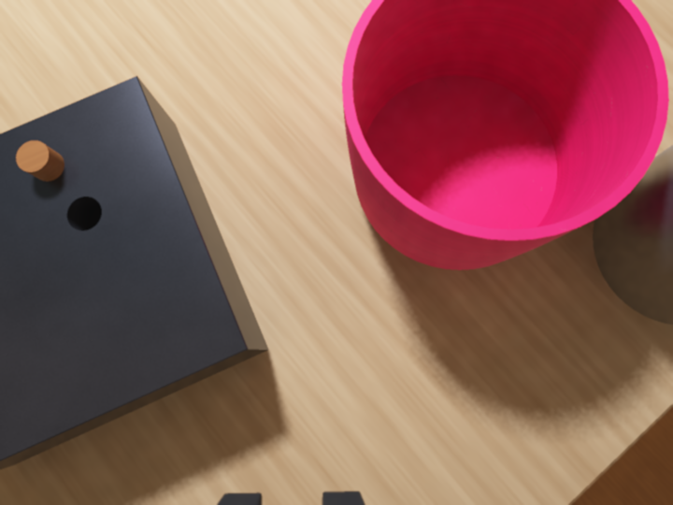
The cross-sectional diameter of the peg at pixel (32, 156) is 1.5cm.
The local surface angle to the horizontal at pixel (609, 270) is 89 degrees.
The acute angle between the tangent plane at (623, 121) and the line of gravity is 2 degrees.
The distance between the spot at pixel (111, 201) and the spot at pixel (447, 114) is 18.3cm.
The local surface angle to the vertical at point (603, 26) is 1 degree.
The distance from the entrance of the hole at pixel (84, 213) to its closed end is 2.0cm.
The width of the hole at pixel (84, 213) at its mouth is 1.6cm.
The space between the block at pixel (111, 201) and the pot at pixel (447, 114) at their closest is 7.5cm.
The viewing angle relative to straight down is 11 degrees.
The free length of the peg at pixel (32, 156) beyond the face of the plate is 1.3cm.
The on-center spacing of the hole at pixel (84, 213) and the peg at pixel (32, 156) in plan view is 3.0cm.
